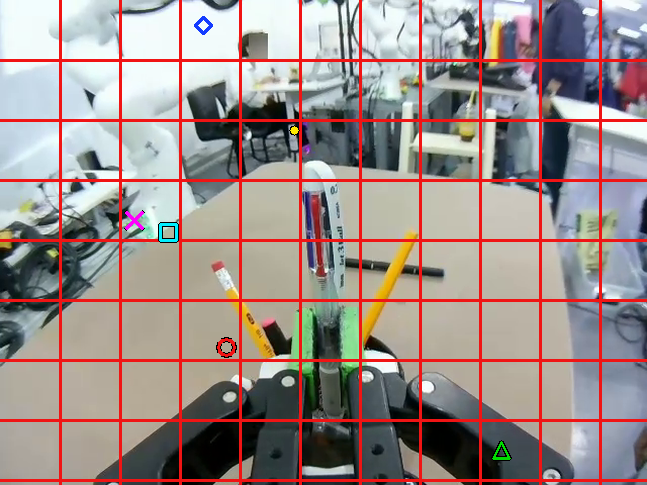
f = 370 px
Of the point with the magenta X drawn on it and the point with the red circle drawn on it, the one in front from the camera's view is the point with the red circle drawn on it.
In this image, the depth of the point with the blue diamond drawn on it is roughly 2738mm.
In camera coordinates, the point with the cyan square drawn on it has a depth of 571mm.
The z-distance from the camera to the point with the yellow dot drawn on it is 2299mm.
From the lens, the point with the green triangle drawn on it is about 69mm away.
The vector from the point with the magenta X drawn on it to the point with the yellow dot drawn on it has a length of 1678mm.
